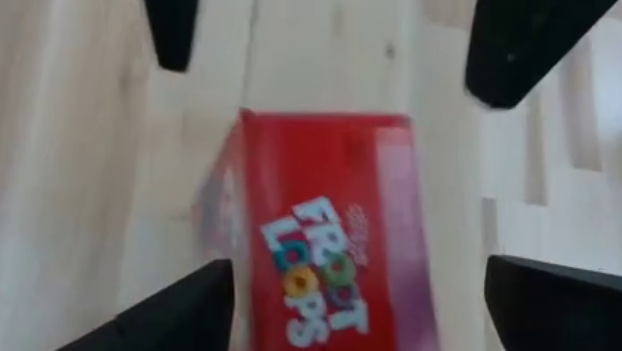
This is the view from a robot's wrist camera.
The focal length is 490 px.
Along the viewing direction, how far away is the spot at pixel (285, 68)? Approximately 0.250 m.
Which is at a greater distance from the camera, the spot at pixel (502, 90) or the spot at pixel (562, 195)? The spot at pixel (562, 195).
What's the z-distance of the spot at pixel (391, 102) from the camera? Approximately 0.264 m.
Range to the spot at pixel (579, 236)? Approximately 0.281 m.
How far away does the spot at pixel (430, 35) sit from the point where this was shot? Approximately 0.283 m.
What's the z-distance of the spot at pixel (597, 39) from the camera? Approximately 0.325 m.
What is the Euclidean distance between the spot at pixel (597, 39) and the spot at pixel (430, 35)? Approximately 0.130 m.
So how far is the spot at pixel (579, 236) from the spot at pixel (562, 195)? Approximately 0.025 m.
